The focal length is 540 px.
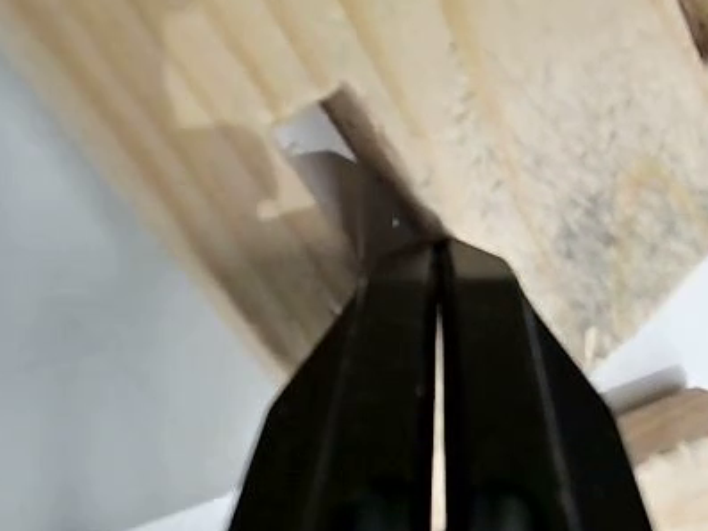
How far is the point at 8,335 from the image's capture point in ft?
0.303

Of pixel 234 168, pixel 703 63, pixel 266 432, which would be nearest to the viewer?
pixel 266 432

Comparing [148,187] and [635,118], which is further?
[635,118]

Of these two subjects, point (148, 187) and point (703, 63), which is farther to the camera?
point (703, 63)

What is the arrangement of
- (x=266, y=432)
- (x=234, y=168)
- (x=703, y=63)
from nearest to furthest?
(x=266, y=432) → (x=234, y=168) → (x=703, y=63)

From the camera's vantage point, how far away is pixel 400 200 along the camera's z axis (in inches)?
3.84

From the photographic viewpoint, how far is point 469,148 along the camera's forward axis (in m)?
0.098

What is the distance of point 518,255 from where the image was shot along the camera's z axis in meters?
0.104

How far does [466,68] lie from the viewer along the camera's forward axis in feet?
0.311

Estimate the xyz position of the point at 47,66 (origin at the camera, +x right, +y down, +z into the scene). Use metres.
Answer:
(-0.038, -0.025, 0.073)

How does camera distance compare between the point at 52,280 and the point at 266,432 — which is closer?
the point at 266,432

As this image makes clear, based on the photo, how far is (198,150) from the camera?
0.083 m

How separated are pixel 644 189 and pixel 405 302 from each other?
7.0 centimetres

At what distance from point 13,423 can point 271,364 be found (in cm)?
4.1

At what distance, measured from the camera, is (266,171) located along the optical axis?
0.089 metres

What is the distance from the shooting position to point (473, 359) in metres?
0.063

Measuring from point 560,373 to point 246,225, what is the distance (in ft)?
0.173

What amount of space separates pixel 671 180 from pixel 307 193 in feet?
0.266

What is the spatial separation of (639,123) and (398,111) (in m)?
0.056

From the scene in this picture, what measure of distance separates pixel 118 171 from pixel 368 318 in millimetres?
42

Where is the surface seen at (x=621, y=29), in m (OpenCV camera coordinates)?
(0.055, -0.049, 0.105)

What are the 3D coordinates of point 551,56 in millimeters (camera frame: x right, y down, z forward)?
(38, -41, 100)

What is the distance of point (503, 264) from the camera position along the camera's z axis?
0.264 feet
